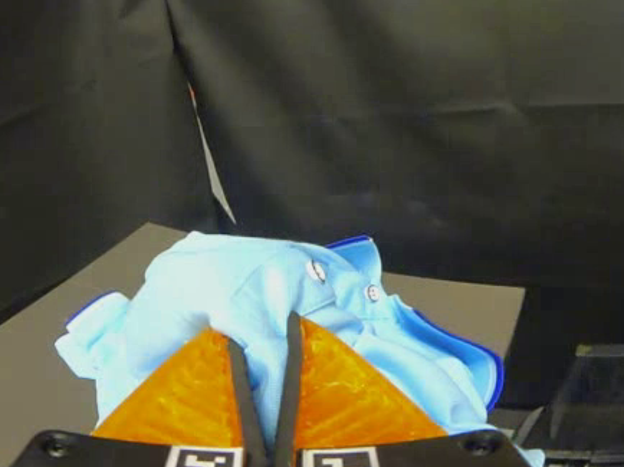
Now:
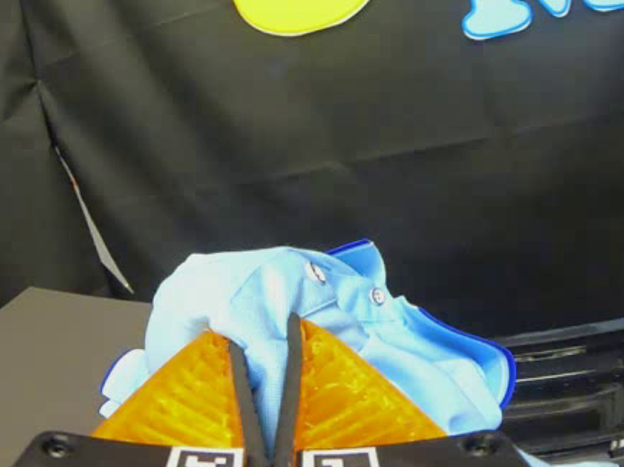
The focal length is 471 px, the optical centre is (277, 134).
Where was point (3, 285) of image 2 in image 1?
[94, 207]
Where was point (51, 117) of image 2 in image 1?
[175, 18]
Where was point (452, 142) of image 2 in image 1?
out of view
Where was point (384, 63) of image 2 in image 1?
[580, 2]
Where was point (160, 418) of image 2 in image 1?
on the gripper
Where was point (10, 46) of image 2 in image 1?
out of view
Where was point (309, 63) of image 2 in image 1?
out of view
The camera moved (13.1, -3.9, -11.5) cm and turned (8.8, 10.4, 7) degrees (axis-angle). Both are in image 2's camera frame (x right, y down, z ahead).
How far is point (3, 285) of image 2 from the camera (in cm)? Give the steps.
In image 1: (94, 207)
Lens distortion: too large to triangulate
Depth ≈ 80.6 cm
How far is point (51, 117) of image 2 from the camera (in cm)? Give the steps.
In image 1: (175, 18)
Lens distortion: too large to triangulate
Depth ≈ 95.8 cm
